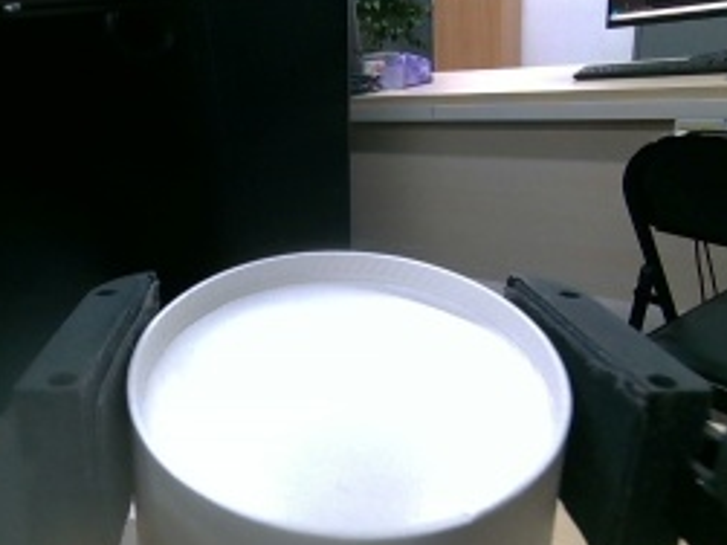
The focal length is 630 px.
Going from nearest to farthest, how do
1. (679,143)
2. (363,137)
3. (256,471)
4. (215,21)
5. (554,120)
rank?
(256,471) < (679,143) < (215,21) < (554,120) < (363,137)

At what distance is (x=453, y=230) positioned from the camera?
5.692 ft

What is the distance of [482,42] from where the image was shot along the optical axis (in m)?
4.075

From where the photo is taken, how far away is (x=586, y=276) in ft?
5.237

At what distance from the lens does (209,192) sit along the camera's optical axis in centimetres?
143.3

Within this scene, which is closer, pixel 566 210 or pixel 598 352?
pixel 598 352

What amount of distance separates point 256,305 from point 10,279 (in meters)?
1.265

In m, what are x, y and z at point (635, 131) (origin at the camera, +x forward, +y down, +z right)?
(1.425, -0.296, 0.567)

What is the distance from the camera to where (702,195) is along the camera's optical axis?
0.902 m

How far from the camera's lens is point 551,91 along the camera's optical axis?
58.44 inches

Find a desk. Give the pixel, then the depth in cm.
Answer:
[618, 88], 142.3 cm

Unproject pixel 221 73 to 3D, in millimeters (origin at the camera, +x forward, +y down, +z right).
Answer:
(1372, -441, -317)

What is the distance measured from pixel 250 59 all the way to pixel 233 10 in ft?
0.353

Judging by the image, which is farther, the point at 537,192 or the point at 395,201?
the point at 395,201

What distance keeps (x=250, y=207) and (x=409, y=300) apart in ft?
4.573

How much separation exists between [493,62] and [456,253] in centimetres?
270.9

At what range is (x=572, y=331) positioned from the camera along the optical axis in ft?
0.296

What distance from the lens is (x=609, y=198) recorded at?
4.924ft
